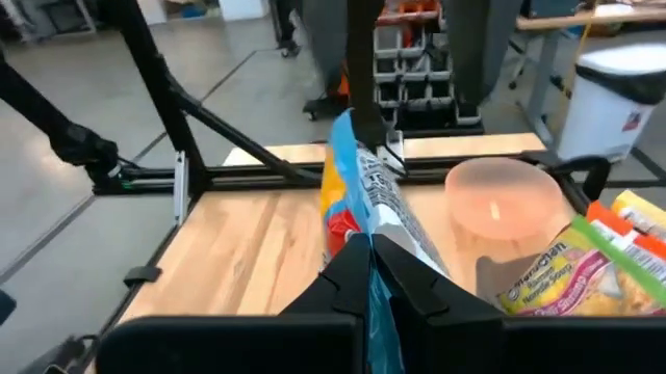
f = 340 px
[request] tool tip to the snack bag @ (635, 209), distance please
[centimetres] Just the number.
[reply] 42.7
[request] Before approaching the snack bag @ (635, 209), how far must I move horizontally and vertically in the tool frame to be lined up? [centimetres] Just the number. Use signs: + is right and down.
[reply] 33.1, 9.9
